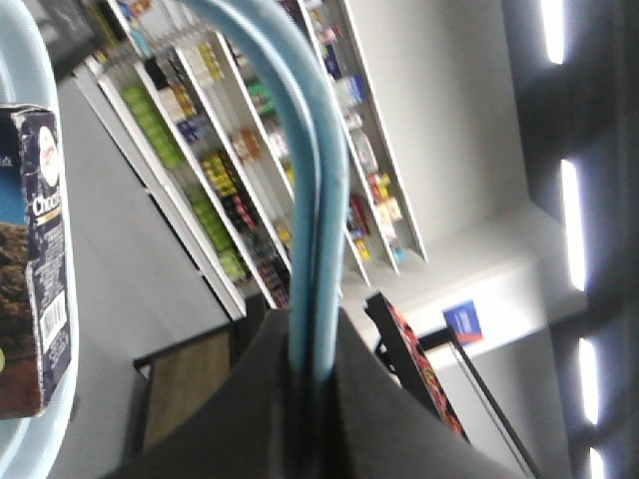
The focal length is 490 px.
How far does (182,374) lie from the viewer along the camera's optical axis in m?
2.43

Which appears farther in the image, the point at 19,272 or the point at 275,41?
the point at 19,272

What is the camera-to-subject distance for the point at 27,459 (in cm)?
21.2

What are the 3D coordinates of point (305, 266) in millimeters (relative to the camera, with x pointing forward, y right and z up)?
(95, 0, -9)

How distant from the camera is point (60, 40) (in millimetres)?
1115

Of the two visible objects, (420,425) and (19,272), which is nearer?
(420,425)

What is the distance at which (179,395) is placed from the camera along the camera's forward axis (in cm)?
232.5

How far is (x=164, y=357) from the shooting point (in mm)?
2583

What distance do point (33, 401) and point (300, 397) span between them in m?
0.15

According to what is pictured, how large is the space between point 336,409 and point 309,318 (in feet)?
0.07

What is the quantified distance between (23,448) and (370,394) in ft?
0.65

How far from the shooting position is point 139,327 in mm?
2854

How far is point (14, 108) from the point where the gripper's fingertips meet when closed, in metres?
0.14

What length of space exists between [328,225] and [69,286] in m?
0.17

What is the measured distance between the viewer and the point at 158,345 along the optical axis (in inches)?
117.91

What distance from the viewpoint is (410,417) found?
73 mm

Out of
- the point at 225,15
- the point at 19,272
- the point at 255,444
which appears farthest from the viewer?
the point at 19,272

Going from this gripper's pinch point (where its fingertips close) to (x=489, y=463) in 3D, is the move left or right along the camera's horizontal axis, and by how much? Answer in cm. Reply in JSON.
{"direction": "right", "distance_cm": 2.2}

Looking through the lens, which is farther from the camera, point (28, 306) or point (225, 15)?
point (28, 306)

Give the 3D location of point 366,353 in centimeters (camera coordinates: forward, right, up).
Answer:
(9.2, 1.1, -2.5)

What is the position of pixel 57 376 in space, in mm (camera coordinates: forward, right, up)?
(209, -104, -66)

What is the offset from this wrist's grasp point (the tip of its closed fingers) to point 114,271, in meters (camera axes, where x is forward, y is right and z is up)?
(2.721, -1.102, -0.277)

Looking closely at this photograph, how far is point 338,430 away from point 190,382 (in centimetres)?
247.8

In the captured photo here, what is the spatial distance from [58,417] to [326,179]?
19.1 cm

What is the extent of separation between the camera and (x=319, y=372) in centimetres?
9.3

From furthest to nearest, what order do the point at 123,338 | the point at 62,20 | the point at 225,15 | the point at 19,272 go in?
the point at 123,338
the point at 62,20
the point at 19,272
the point at 225,15

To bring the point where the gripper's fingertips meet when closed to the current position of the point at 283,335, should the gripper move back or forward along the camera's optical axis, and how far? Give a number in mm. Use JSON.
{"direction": "back", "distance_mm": 22}
